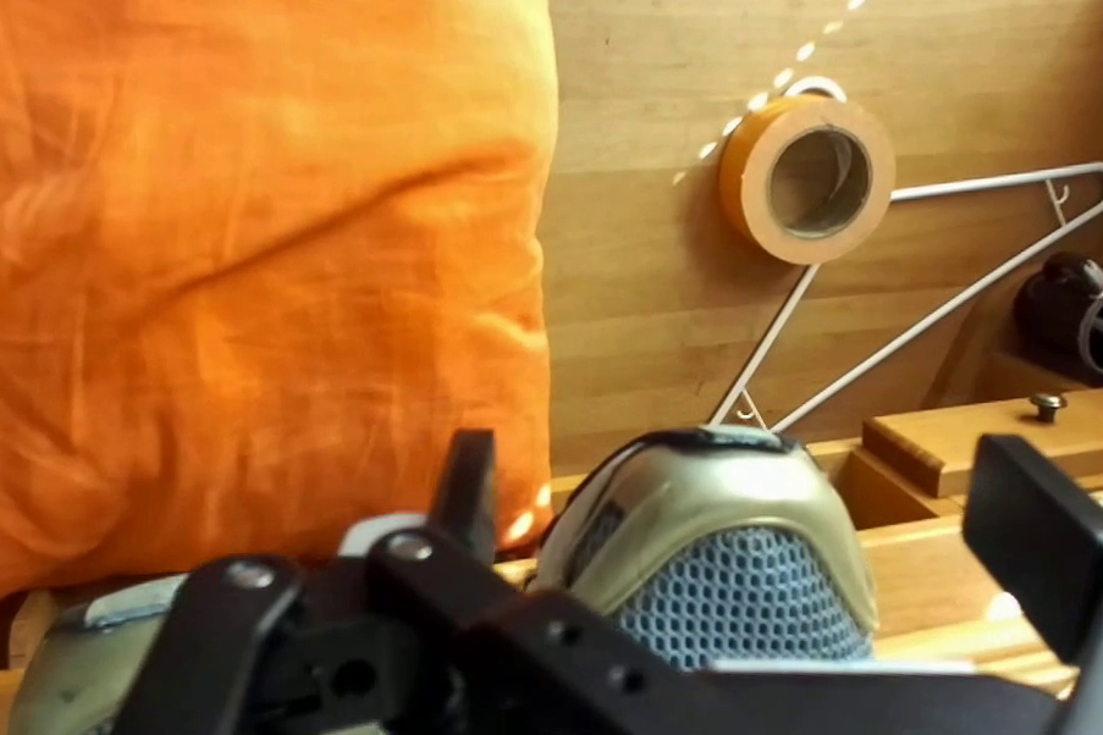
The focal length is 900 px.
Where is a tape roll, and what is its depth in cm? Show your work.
Position in the image: (810, 137)
Edges: (736, 128), (877, 222)
Size in pixels = √((877 - 736)² + (222 - 128)²) = 169 px
Real size ≈ 12.7 cm
Depth = focal length × real size / size in pixels = 900 × 12.7 / 169 = 67.6 cm
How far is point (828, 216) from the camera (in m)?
0.69
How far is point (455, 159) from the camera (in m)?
0.41
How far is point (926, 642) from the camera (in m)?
0.32
